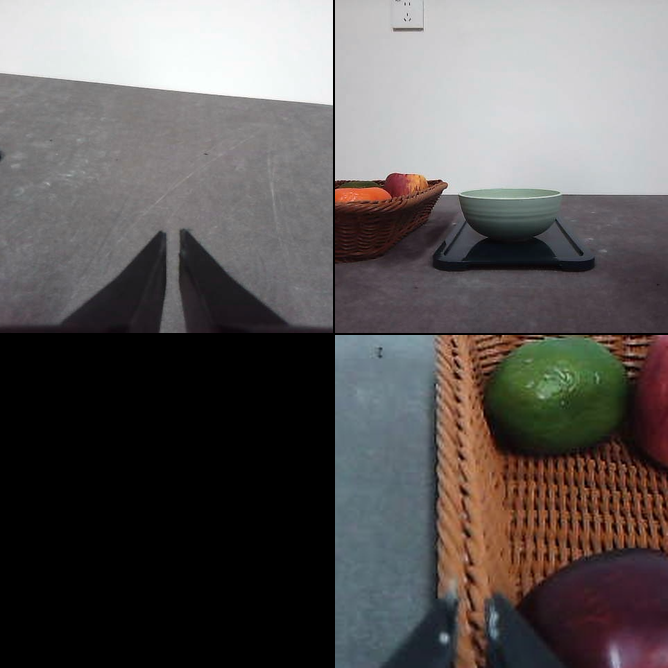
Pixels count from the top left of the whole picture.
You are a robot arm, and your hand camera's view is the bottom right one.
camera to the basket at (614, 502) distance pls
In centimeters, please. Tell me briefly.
In camera coordinates, the basket at (614, 502) has a depth of 34.6cm.
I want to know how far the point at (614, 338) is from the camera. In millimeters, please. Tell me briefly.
The point at (614, 338) lies at roughly 398mm from the camera.
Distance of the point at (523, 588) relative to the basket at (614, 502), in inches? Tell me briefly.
The Euclidean distance from the basket at (614, 502) to the point at (523, 588) measures 3.2in.
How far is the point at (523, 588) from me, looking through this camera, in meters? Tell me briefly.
The estimated depth of the point at (523, 588) from the camera is 0.289m.
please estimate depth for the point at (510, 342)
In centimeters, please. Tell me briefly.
The depth of the point at (510, 342) is 39.6cm.
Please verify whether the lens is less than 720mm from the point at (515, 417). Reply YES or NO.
YES.
